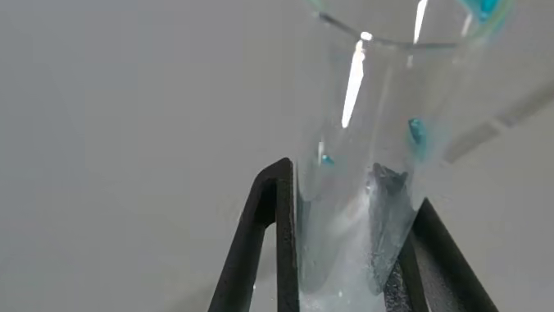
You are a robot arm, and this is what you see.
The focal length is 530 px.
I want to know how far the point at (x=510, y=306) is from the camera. About 0.354 metres from the camera.
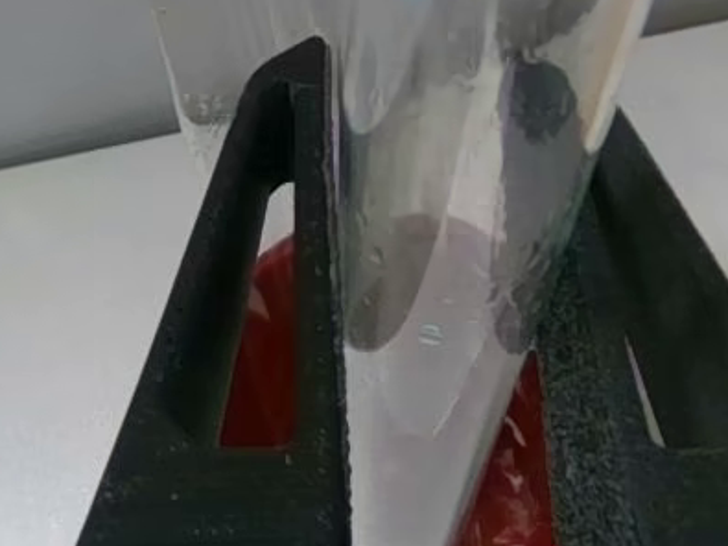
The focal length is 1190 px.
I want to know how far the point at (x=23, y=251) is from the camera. About 0.357 metres from the camera.
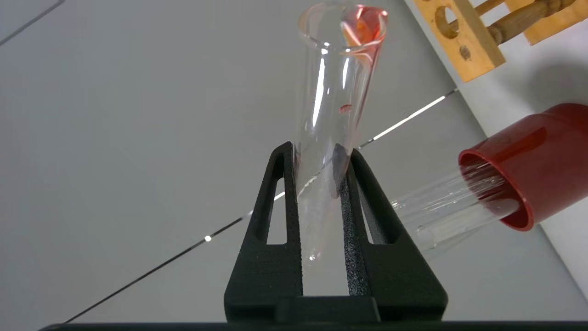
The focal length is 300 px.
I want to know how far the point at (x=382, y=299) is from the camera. About 0.066 metres from the camera.
